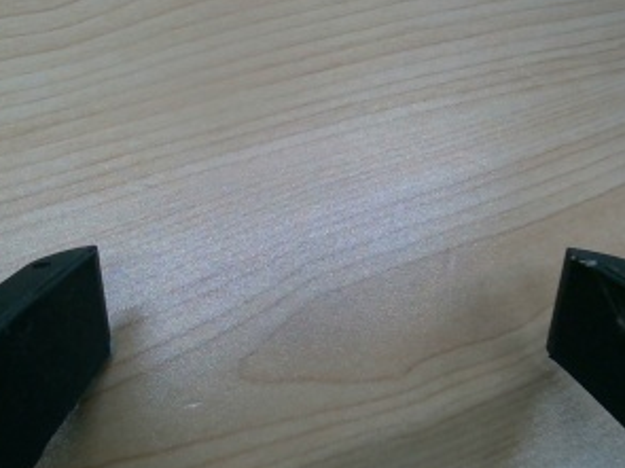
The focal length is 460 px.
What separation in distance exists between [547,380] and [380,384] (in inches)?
1.56

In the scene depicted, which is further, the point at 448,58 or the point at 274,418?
the point at 448,58

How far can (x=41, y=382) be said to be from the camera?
0.065 metres

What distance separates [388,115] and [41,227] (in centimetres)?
10.0

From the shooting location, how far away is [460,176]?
132 millimetres

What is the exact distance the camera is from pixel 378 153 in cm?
13.2

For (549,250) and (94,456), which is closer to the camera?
(94,456)

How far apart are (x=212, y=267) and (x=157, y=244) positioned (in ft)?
0.049

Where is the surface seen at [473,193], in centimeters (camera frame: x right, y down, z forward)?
(4.4, -1.1, 13.0)

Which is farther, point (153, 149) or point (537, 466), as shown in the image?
point (153, 149)

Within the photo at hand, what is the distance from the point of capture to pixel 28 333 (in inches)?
2.47

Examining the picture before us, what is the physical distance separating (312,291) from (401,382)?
29mm

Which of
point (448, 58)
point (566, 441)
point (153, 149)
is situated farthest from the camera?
point (448, 58)

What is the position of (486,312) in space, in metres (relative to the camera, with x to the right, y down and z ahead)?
(0.042, 0.019, 0.114)

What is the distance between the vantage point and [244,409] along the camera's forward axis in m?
0.097

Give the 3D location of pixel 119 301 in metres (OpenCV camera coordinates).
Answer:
(-0.045, 0.016, 0.103)

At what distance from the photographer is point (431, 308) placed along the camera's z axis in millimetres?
113

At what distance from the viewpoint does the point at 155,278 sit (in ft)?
0.351

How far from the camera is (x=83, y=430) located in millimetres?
90

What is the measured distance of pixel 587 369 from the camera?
8.4 centimetres

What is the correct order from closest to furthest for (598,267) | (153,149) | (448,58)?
1. (598,267)
2. (153,149)
3. (448,58)

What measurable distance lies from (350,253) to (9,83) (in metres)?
0.109

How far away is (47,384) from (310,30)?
0.131m
